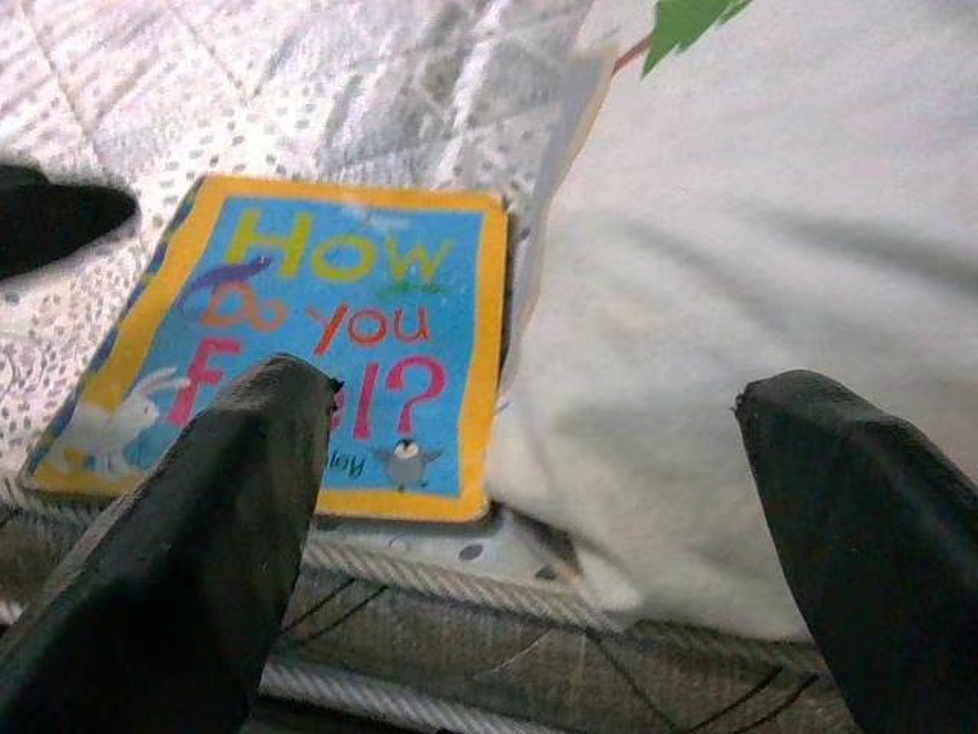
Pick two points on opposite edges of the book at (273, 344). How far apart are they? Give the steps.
Actual span ≈ 16.8 cm
Edges: (111, 333), (498, 360)
Apparent span = √((498 − 111)² + (360 − 333)²) = 388 px
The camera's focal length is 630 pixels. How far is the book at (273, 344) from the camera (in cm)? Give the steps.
Distance from the camera = focal length × actual span / apparent span = 630 × 16.8 / 388 = 27.3 cm
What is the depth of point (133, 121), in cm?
39.1
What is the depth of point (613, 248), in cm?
17.7
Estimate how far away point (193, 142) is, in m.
0.374
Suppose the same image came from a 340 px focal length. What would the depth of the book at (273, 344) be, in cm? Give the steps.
Distance from the camera = focal length × actual span / apparent span = 340 × 16.8 / 388 = 14.7 cm
